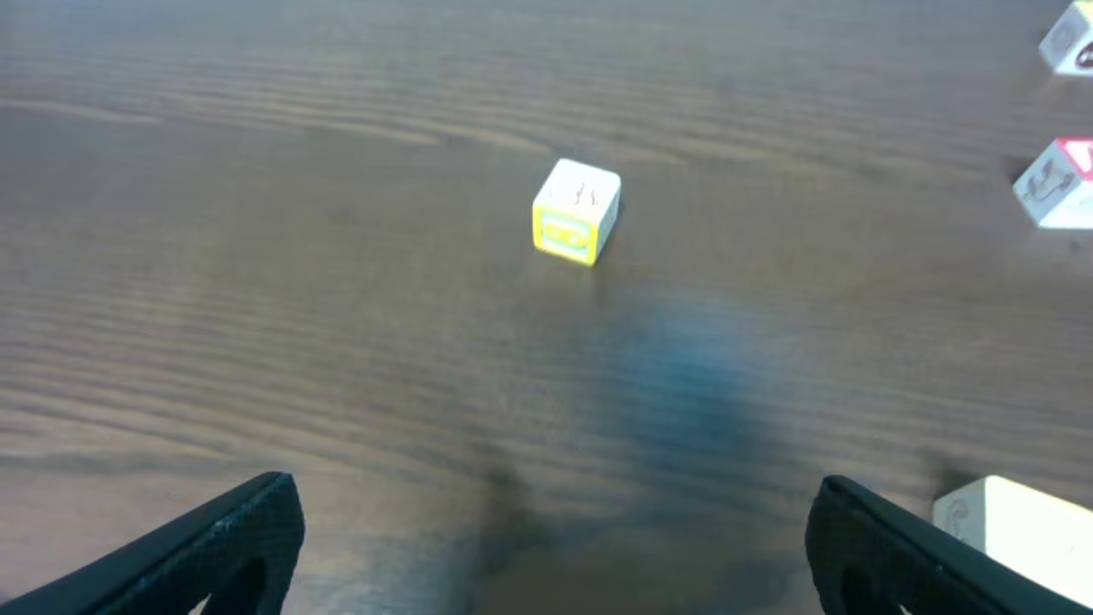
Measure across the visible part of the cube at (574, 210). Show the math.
Physical size: about 4.1 cm
Edge pixels: (560, 255), (588, 167)
Apparent size = sqrt((588 - 560)^2 + (255 - 167)^2) = 92 px
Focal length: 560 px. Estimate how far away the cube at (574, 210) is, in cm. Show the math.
Distance from the camera = focal length * physical size / apparent size = 560 * 4.1 / 92 = 25.0 cm
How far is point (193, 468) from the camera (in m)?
0.203
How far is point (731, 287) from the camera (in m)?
0.248
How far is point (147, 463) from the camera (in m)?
0.204
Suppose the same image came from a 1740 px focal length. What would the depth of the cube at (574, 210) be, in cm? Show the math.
Distance from the camera = focal length * physical size / apparent size = 1740 * 4.1 / 92 = 77.5 cm
